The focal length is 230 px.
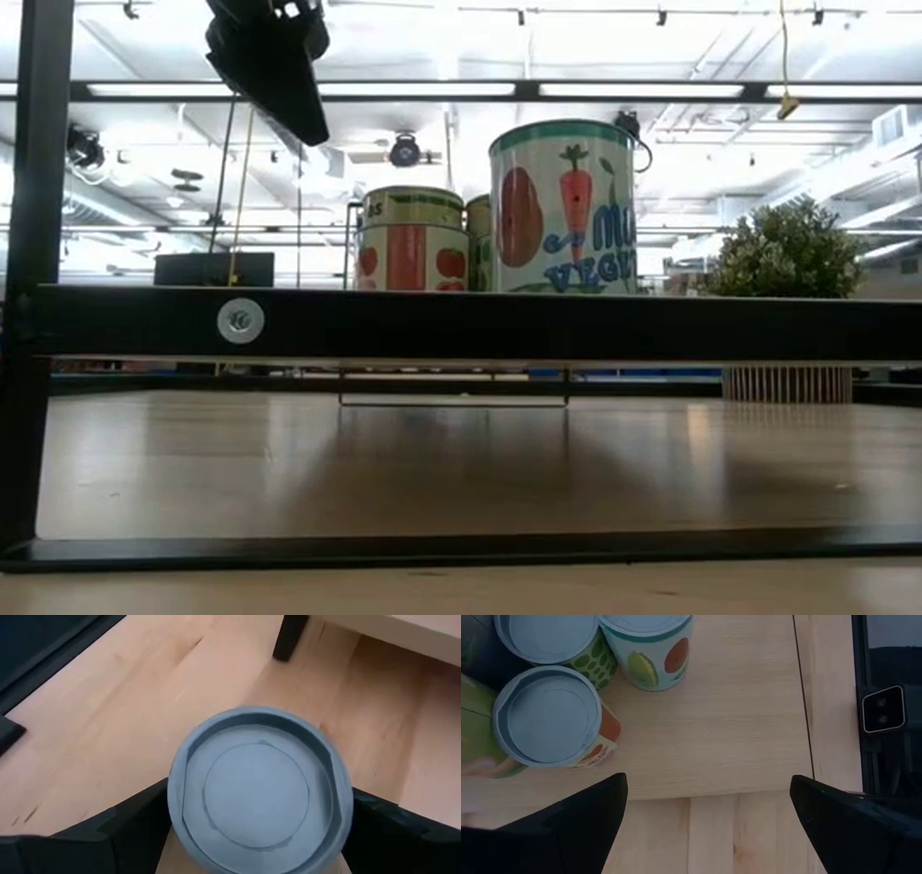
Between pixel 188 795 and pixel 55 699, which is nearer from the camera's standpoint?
pixel 188 795

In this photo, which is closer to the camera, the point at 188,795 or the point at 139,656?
the point at 188,795

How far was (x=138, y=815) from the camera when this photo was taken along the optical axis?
0.071m

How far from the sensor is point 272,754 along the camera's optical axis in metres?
0.086

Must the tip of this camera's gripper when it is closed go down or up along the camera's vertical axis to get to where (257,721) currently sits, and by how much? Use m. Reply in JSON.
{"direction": "up", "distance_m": 0.028}

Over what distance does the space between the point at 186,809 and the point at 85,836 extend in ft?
0.100

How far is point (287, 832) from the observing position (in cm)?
7.8

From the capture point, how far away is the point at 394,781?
4.74 inches

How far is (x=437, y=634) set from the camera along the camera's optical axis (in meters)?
0.105

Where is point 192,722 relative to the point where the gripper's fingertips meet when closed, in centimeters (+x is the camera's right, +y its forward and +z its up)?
(-3.0, 2.0, 3.1)

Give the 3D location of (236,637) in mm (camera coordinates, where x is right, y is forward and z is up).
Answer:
(5, 159, 74)

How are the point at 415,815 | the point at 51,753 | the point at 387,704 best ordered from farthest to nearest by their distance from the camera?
the point at 387,704 → the point at 51,753 → the point at 415,815

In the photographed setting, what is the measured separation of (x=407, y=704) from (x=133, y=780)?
6.47 inches

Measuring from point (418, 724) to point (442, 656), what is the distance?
1.61 inches

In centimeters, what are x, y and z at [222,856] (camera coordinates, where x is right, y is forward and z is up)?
(-0.2, 7.4, -3.5)

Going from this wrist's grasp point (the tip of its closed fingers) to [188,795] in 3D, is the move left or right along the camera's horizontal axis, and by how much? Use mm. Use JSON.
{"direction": "left", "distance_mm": 25}

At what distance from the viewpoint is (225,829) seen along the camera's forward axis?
77 mm

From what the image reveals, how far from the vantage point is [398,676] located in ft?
0.499

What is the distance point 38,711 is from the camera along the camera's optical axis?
0.413ft

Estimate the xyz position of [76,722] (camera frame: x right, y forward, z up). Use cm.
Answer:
(-8.2, 12.5, 1.2)

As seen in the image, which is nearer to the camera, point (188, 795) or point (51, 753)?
point (188, 795)

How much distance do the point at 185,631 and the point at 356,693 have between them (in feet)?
0.390

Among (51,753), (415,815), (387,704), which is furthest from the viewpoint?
(387,704)

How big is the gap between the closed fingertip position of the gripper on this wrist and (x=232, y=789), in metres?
0.029

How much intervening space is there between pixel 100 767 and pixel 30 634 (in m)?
0.111

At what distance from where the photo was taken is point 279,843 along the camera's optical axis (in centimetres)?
7.7
